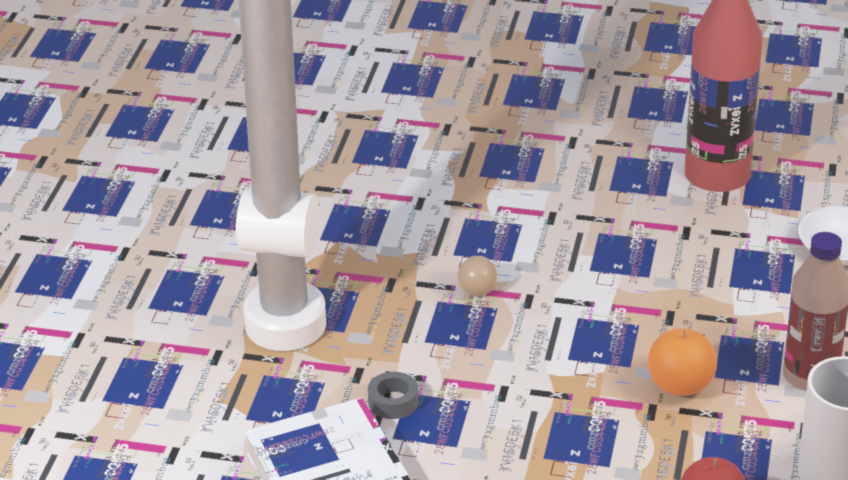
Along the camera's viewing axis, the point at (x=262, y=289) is 2.23m out.
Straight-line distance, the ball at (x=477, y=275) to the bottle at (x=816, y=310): 0.37m.
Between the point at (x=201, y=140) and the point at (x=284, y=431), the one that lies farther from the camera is the point at (x=201, y=140).
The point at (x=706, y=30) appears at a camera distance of 2.35m.
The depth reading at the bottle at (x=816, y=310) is 2.12m.
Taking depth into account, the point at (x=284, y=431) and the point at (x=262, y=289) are 0.19m apart.
